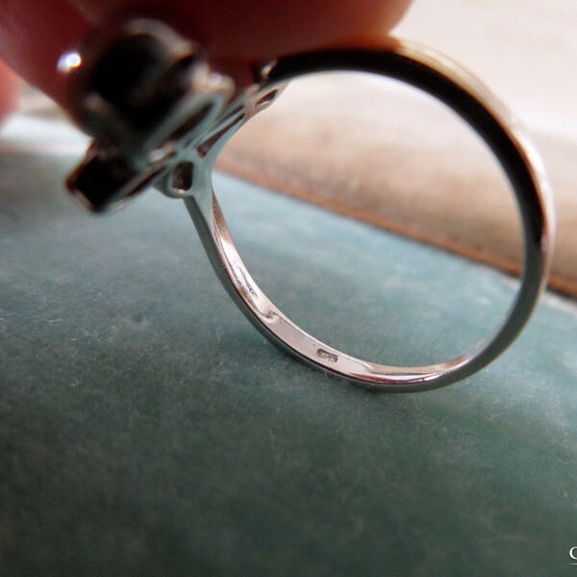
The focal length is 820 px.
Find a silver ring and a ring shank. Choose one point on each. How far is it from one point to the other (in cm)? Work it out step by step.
Silver ring: at (213, 100), depth ~ 4.3 cm
Ring shank: at (497, 142), depth ~ 4.6 cm
Gap across the image ~ 1.6 cm
Depth gap = 4.6 - 4.3 = 0.3 cm
Straight-line distance = sqrt(gap across the image**2 + depth gap**2) = sqrt(1.6**2 + 0.3**2) = 1.6 cm
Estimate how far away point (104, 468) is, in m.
0.05
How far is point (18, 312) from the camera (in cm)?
5.8
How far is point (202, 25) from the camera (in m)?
0.04
